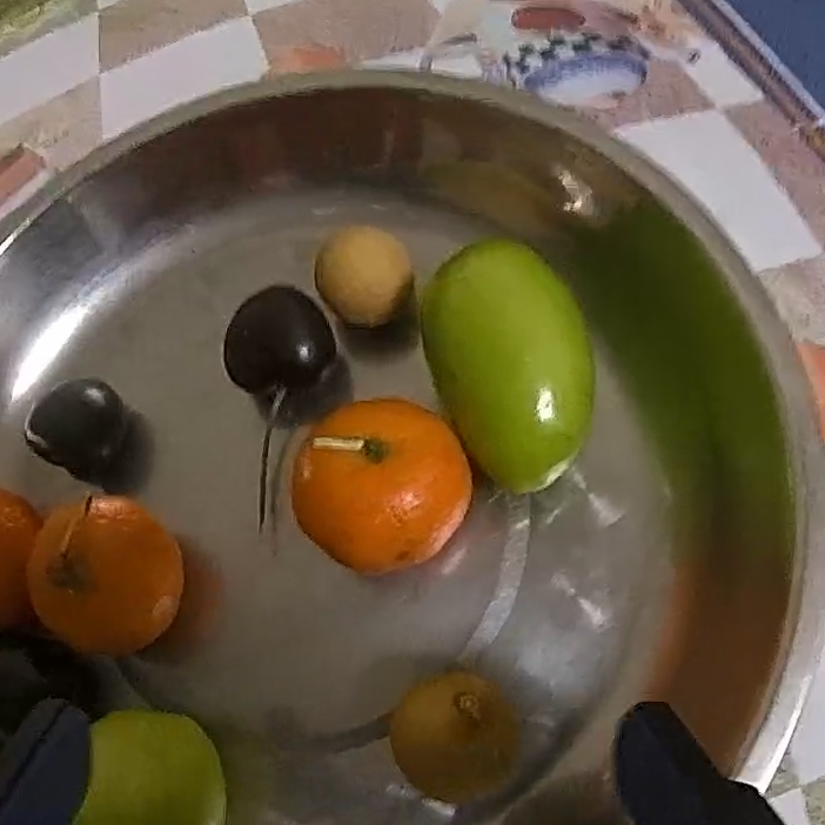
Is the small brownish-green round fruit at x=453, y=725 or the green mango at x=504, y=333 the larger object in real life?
the green mango

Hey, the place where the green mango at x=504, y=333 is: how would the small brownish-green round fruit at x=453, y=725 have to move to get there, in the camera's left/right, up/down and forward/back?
right: 0.011 m, up: 0.076 m and forward: 0.006 m

